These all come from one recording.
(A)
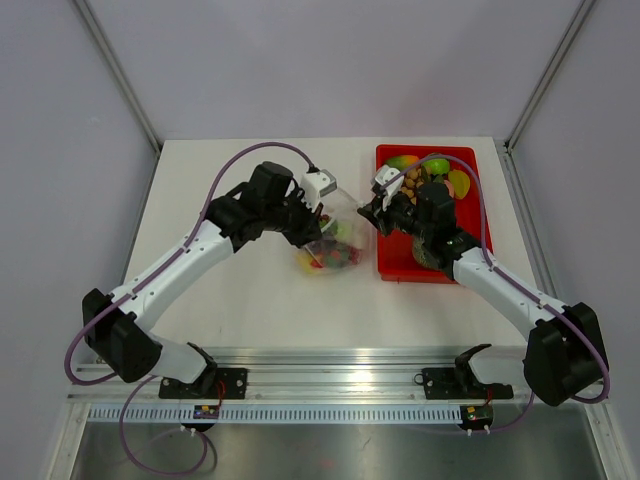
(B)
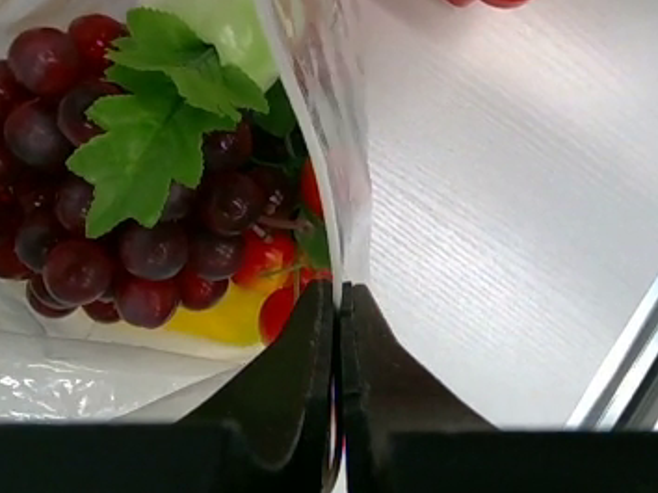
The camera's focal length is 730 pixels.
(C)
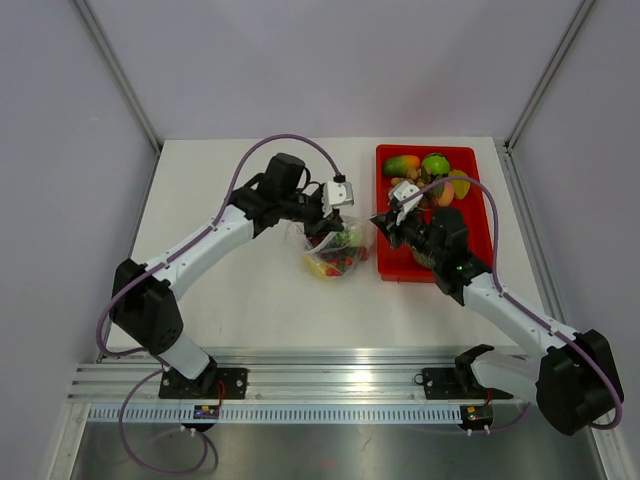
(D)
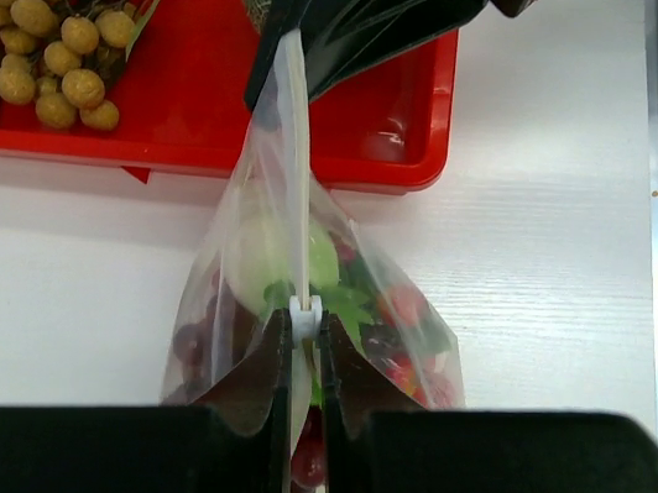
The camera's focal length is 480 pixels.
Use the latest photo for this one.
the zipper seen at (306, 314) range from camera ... 0.138 meters
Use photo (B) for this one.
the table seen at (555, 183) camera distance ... 0.379 meters
